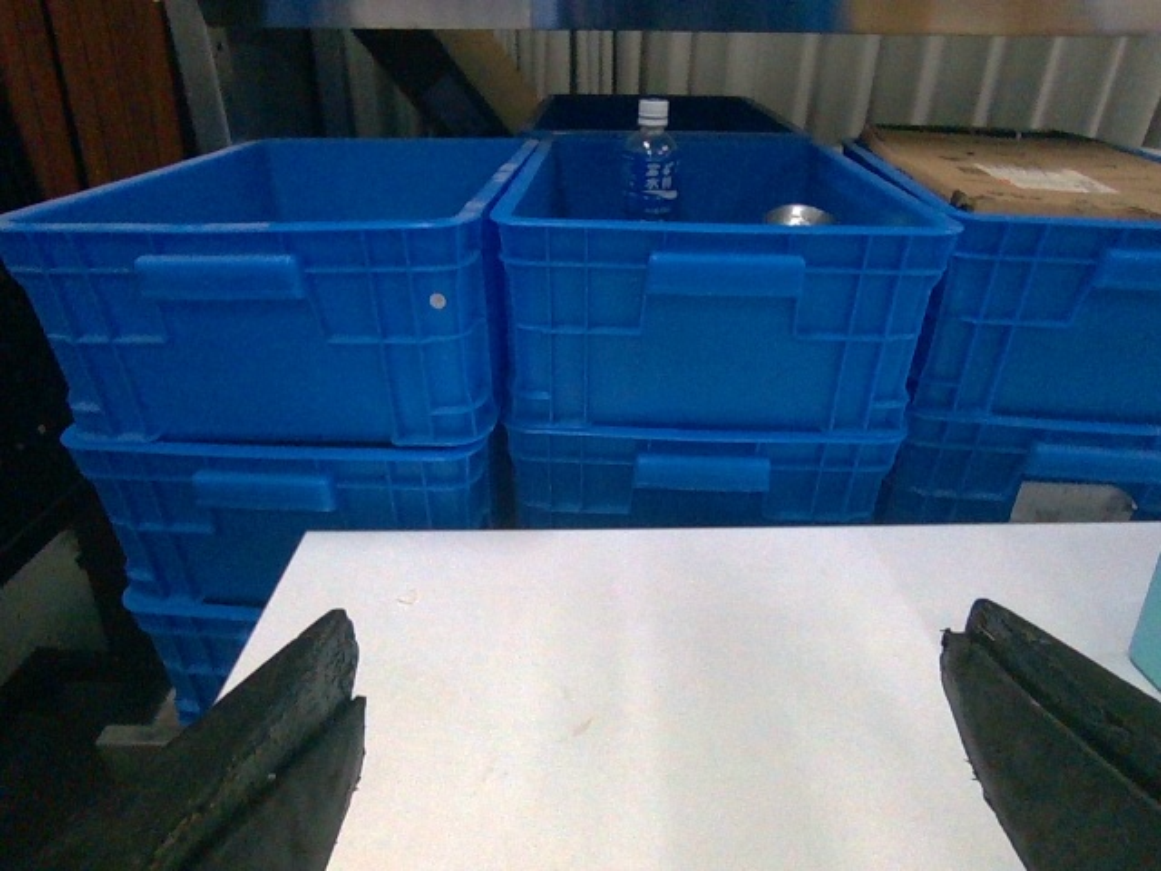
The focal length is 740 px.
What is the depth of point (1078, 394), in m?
0.577
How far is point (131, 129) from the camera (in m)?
0.782
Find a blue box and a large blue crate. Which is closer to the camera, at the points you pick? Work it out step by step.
Blue box: at (599, 476), depth ≈ 58.4 cm
Large blue crate: at (715, 318), depth ≈ 51.5 cm
Comparison: 51.5 < 58.4
Answer: large blue crate
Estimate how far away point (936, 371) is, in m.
0.578
